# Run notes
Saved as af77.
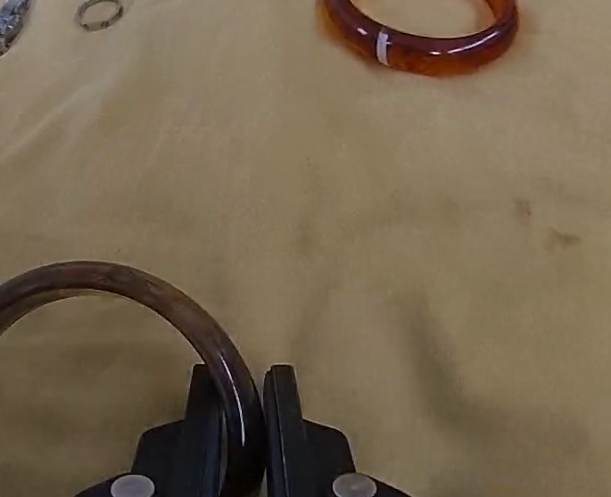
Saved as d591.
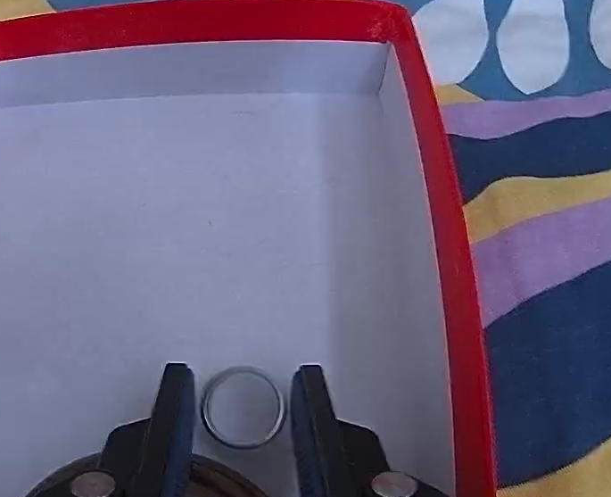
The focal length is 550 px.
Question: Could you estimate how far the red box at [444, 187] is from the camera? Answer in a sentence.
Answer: The red box at [444, 187] sits 12.5 cm from the camera.

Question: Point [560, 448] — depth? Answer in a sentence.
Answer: Point [560, 448] is at a depth of 12.1 cm.

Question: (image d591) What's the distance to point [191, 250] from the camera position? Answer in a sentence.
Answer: By my estimate, point [191, 250] is 15.3 cm from the camera.

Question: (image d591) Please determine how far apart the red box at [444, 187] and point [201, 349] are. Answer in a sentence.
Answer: In the real scene, the red box at [444, 187] and point [201, 349] are separated by 7.2 cm, point to point.

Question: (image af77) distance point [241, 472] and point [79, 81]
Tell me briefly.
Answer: Straight-line distance, point [241, 472] to point [79, 81]: 15.4 cm.

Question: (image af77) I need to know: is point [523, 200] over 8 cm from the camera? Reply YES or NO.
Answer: YES.

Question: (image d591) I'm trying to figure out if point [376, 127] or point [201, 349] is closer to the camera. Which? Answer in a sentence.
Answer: Out of point [376, 127] and point [201, 349], closest to the camera is point [201, 349].

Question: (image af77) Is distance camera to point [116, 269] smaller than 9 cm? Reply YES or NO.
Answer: NO.

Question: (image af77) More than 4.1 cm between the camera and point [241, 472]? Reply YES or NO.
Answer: YES.

